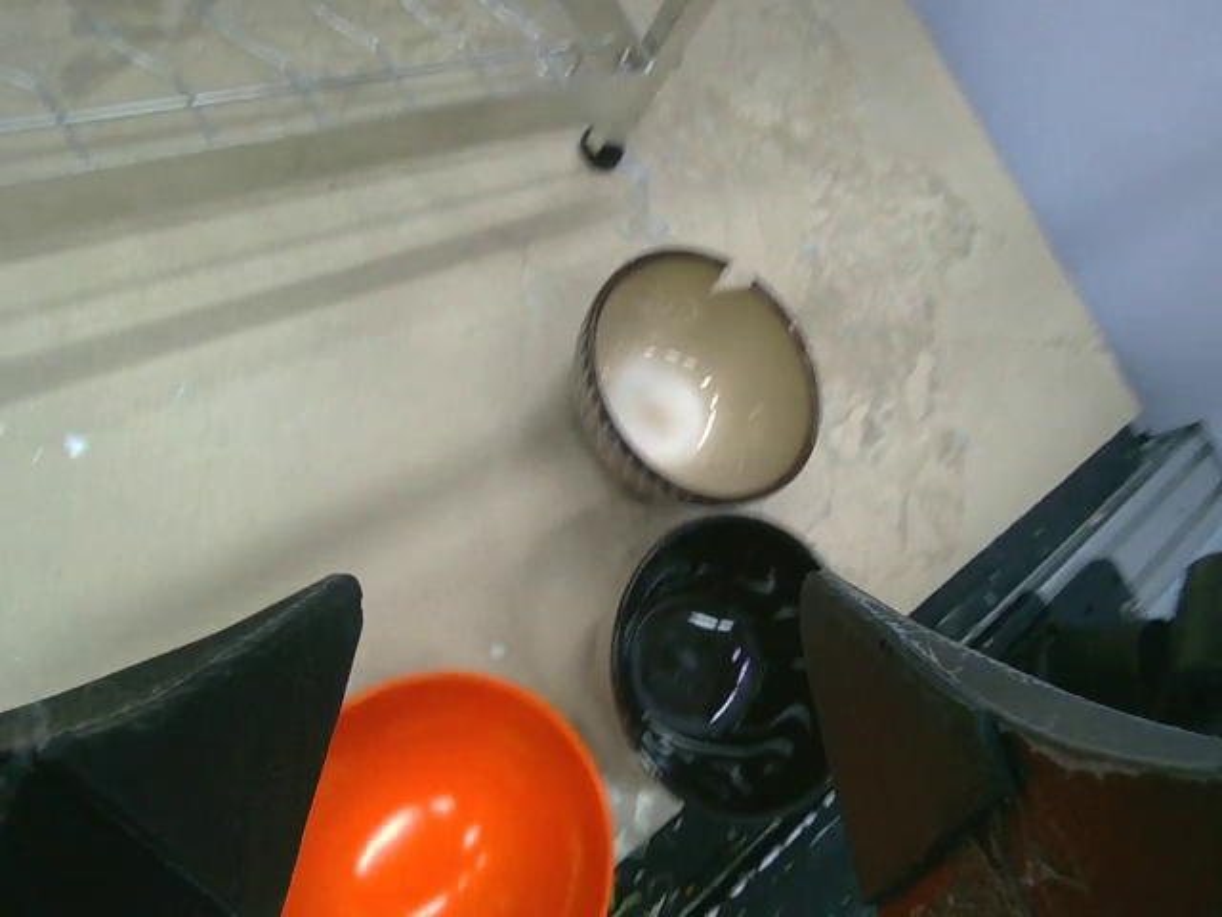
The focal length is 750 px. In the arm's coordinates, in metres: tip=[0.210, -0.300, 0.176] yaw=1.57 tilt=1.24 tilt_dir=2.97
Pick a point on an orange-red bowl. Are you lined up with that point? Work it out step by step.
Orange-red bowl: at (461, 803)
Going straight down, the gripper lands at: (411, 668)
Gap right in the picture: about 0.014 m
Gap up in the picture: about -0.046 m
Picture right, in the arm's axes = (cos(yaw), sin(yaw)) = (cos(1.57), sin(1.57)) = (0.001, 1.000)
Picture up, in the arm's axes = (-sin(yaw), cos(yaw)) = (-1.000, 0.001)
Move = gap right * picture right + gap up * picture up = 0.014 * (0.001, 1.000) + (-0.046) * (-1.000, 0.001) = (0.046, 0.014) m
Goal = tip + move = (0.210, -0.300) + (0.046, 0.014) = (0.256, -0.286) m
Length of the move = sqrt(0.046^2 + 0.014^2) = 0.048 m
Lined up (within 0.02 m)? 0.048 >= 0.02, so no
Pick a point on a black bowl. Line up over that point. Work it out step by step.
Black bowl: at (711, 686)
Going straight down, the gripper lands at: (411, 668)
Gap right in the picture: about 0.122 m
Gap up in the picture: about -0.004 m
Picture right, in the arm's axes = (cos(yaw), sin(yaw)) = (cos(1.57), sin(1.57)) = (0.001, 1.000)
Picture up, in the arm's axes = (-sin(yaw), cos(yaw)) = (-1.000, 0.001)
Move = gap right * picture right + gap up * picture up = 0.122 * (0.001, 1.000) + (-0.004) * (-1.000, 0.001) = (0.004, 0.122) m
Goal = tip + move = (0.210, -0.300) + (0.004, 0.122) = (0.214, -0.178) m
Length of the move = sqrt(0.004^2 + 0.122^2) = 0.122 m
Lined up before the move (within 0.02 m)? 0.122 >= 0.02, so no
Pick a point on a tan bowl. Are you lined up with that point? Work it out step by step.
Tan bowl: at (694, 371)
Going straight down, the gripper lands at: (411, 668)
Gap right in the picture: about 0.116 m
Gap up in the picture: about 0.142 m
Picture right, in the arm's axes = (cos(yaw), sin(yaw)) = (cos(1.57), sin(1.57)) = (0.001, 1.000)
Picture up, in the arm's axes = (-sin(yaw), cos(yaw)) = (-1.000, 0.001)
Move = gap right * picture right + gap up * picture up = 0.116 * (0.001, 1.000) + 0.142 * (-1.000, 0.001) = (-0.142, 0.116) m
Goal = tip + move = (0.210, -0.300) + (-0.142, 0.116) = (0.068, -0.184) m
Length of the move = sqrt((-0.142)^2 + 0.116^2) = 0.183 m
Lined up (within 0.02 m)? 0.183 >= 0.02, so no
